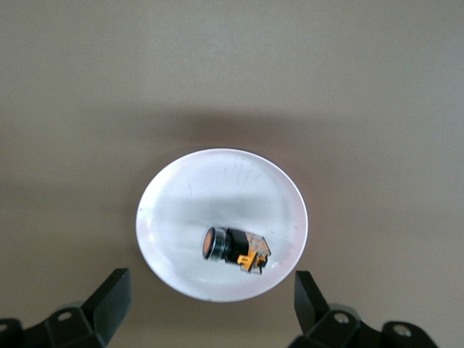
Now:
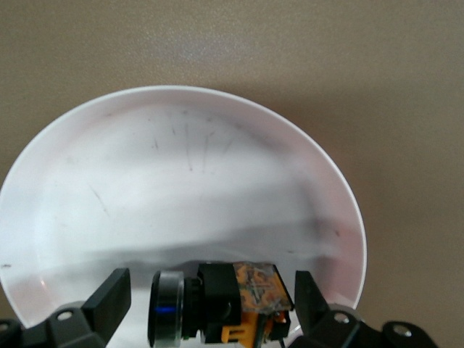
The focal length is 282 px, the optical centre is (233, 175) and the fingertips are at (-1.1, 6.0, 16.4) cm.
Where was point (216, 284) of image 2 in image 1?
[238, 238]
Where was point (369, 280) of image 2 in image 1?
[305, 254]
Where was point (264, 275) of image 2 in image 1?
[258, 240]
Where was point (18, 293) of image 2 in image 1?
[140, 223]
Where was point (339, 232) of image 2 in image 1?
[296, 227]
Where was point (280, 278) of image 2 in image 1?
[265, 242]
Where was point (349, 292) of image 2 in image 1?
[294, 257]
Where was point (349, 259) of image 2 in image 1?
[298, 241]
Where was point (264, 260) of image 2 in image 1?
[259, 233]
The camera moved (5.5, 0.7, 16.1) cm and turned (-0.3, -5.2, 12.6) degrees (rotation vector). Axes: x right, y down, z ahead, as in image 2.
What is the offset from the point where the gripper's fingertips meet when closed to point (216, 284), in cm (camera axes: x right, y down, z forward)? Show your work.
Same point in image 1: (238, 238)
Lens distortion: small
With the camera's turn undone = (238, 238) rotated by (0.3, 5.2, -12.6) degrees = (277, 232)
Shift in x = 277 − 216 = 61 px
Pixels from centre = 277 − 233 = 44 px
Depth = (focal length × move right − pixels from centre × move ahead) / shift = (282 × 5.5 − 44 × 16.1) / 61 = (1551 − 708.4) / 61 = 842.6 / 61 = 13.8 cm
Right of the camera = (x − centre x) × depth / focal length = (216 − 233) × 13.8 / 282 = -0.8 cm
Down from the camera = (y − centre y) × depth / focal length = (284 − 175) × 13.8 / 282 = 5.3 cm
Offset = (right, down, depth) − fingertips = (-0.8, 5.3, 13.8) − (-1.1, 6.0, 16.4) = (0.3, -0.7, -2.6) cm
If I closed now, would that point be between the fingertips? yes
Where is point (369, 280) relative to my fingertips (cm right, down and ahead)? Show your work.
Same point in image 1: (305, 254)
Lens distortion: small
With the camera's turn undone = (305, 254) rotated by (0.3, 5.2, -12.6) degrees = (349, 234)
Shift in y = 234 − 280 = -46 px
Pixels from centre = 234 − 175 = 59 px
Depth = (focal length × move down − pixels from centre × move ahead) / shift = (282 × 0.7 − 59 × 16.1) / (-46) = (197.4 − 949.9) / (-46) = -752.5 / (-46) = 16.4 cm
Right of the camera = (x − centre x) × depth / focal length = (369 − 233) × 16.4 / 282 = 7.9 cm
Down from the camera = (y − centre y) × depth / focal length = (280 − 175) × 16.4 / 282 = 6.1 cm
Offset = (right, down, depth) − fingertips = (7.9, 6.1, 16.4) − (-1.1, 6.0, 16.4) = (9.0, 0.1, 0.0) cm
If I closed now, would that point be between the fingertips? no
